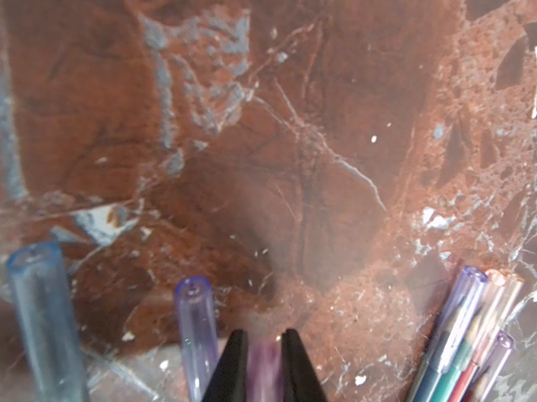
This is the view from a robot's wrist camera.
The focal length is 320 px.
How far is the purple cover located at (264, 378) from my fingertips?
Approx. 0.6 in.
